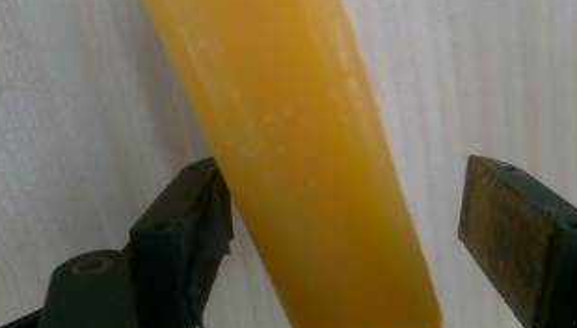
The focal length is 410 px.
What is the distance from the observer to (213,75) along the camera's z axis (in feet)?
0.253

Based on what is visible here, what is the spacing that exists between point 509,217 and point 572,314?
20mm

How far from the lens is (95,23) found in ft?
0.417

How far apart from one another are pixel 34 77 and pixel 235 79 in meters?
0.088

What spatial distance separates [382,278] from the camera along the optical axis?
92 mm

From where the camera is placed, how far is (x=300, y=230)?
84 mm

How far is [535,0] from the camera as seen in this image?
142mm

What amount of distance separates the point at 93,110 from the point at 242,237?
2.65 inches

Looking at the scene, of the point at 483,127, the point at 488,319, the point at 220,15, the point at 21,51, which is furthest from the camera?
the point at 488,319

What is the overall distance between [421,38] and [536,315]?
10.0 centimetres

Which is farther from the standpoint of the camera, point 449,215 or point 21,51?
point 449,215

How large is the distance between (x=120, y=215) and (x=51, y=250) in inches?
1.06

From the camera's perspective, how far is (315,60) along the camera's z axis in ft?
0.264

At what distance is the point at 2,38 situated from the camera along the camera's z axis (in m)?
0.125

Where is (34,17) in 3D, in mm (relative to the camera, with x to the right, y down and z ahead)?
(-76, -44, 125)

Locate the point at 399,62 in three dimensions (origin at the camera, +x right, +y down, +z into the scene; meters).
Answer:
(0.040, -0.036, 0.142)

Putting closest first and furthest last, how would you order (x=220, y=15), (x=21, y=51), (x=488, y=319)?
(x=220, y=15)
(x=21, y=51)
(x=488, y=319)

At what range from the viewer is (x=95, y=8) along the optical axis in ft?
0.413

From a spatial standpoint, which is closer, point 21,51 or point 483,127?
point 21,51

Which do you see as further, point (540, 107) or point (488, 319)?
point (488, 319)

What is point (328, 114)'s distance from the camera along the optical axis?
8.3cm

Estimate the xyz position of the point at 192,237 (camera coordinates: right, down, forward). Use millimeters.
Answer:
(-17, 13, 75)
